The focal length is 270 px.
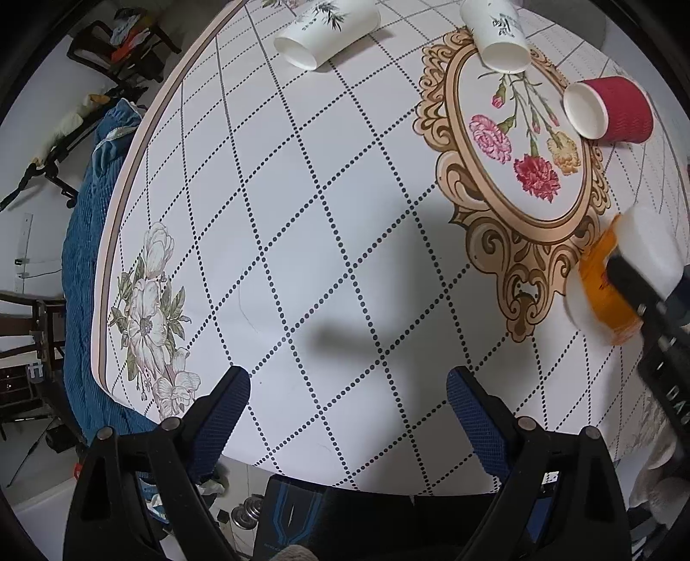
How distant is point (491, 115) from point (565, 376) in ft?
0.89

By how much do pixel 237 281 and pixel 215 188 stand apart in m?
0.10

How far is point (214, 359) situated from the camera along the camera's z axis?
234 mm

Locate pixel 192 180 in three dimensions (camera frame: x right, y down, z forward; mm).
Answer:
(-170, -123, 235)

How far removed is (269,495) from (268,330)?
4.391ft

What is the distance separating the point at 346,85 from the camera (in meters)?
0.21

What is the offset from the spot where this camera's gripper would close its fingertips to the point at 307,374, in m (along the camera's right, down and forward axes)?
(-0.034, 0.036, 0.088)

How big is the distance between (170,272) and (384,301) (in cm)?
22.8

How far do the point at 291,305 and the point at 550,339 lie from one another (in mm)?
238

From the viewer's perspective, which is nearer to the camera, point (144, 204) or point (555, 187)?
point (555, 187)

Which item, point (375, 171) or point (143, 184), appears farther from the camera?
point (143, 184)

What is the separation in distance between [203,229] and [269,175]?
87mm

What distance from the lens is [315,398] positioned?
0.22 m

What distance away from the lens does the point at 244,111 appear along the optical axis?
226mm

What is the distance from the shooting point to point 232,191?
9.11 inches

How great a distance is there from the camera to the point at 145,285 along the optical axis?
250 millimetres

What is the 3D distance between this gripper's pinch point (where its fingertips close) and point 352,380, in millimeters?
91

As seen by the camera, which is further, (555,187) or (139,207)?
(139,207)

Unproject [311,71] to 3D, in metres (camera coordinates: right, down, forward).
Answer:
(-0.040, -0.248, 0.218)

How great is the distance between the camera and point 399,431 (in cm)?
20.4

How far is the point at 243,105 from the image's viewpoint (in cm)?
22.6

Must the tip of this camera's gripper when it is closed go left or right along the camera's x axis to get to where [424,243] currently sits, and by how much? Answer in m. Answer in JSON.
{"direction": "right", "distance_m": 0.063}

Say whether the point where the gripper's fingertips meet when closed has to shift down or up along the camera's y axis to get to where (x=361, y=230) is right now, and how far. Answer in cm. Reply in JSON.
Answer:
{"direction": "up", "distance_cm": 8.6}

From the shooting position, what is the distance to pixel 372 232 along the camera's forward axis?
211 mm

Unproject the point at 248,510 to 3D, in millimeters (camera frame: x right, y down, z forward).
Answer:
(-552, 1219, 1025)
